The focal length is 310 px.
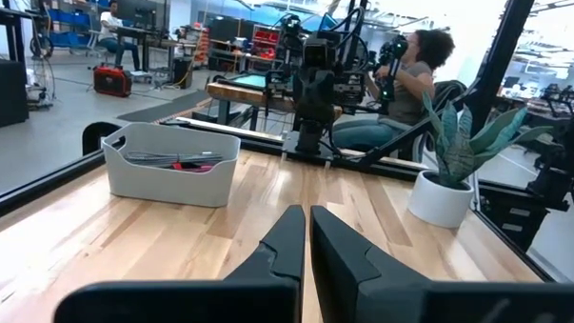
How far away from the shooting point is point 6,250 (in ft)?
1.067

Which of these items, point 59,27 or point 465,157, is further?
point 59,27

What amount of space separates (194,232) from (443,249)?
38.0cm

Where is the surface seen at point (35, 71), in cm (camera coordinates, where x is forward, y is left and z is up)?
(364.1, 299.9, 106.8)

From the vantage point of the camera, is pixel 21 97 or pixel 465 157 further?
pixel 21 97

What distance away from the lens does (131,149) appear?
0.525m

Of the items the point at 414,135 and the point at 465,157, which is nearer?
the point at 465,157

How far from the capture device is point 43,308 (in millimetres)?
270

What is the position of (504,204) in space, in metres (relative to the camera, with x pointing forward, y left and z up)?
(0.745, -0.531, -0.104)

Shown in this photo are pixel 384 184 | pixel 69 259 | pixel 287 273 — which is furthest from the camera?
pixel 384 184

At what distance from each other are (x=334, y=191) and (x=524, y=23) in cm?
51.7

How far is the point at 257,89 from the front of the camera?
1827 millimetres

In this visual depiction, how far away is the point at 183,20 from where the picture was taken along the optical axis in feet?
15.972

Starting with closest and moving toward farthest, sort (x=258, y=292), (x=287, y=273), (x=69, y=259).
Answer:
(x=258, y=292) → (x=287, y=273) → (x=69, y=259)

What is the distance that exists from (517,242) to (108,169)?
35.96 inches

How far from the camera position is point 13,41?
3371 millimetres

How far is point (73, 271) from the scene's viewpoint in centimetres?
31.4

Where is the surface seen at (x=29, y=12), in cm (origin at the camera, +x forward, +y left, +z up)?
(342.8, 288.5, 166.0)

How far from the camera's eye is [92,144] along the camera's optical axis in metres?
0.622

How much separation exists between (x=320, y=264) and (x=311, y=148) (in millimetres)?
684

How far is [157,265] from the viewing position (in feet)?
1.129

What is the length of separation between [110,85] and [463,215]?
15.895 feet

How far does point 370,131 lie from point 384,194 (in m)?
0.935
